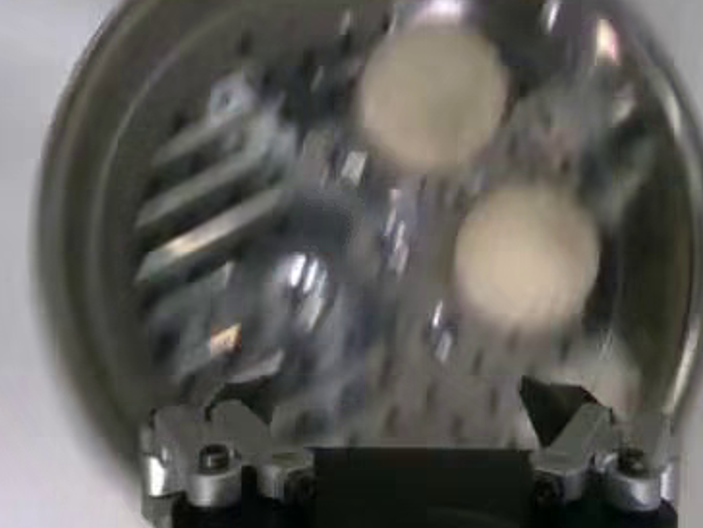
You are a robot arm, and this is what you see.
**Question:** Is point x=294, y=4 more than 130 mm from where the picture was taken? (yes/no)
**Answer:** yes

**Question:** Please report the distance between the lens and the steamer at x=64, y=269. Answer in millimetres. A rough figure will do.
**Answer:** Somewhere near 248 mm.

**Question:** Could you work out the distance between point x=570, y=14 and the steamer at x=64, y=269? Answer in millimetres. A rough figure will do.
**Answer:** About 256 mm, straight-line.

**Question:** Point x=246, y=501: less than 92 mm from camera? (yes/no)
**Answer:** no

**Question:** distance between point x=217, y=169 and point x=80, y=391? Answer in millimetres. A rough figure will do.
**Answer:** Close to 128 mm.

